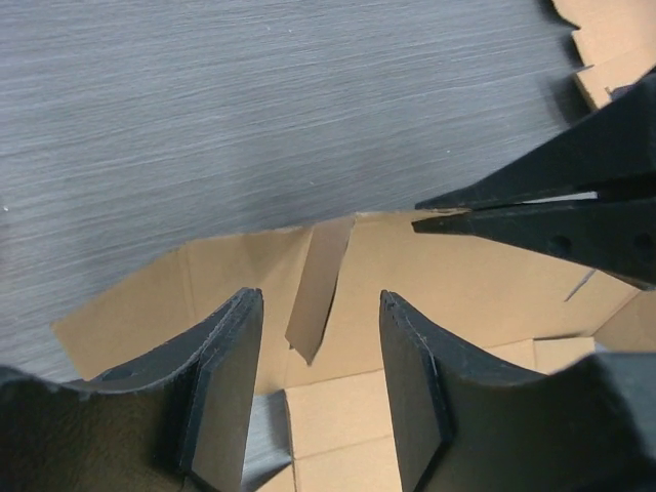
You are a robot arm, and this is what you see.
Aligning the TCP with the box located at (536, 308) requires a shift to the right.
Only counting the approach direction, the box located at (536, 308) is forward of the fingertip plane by 10.0cm.
